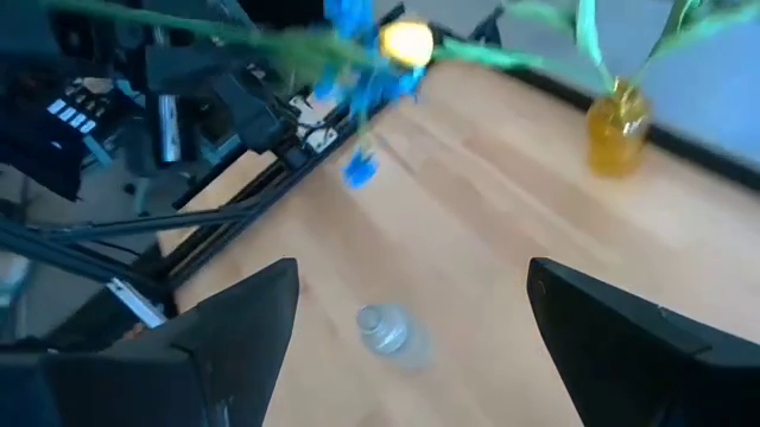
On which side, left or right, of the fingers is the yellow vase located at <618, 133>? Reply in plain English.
Horizontally, the yellow vase located at <618, 133> is offset from the gripper to the right.

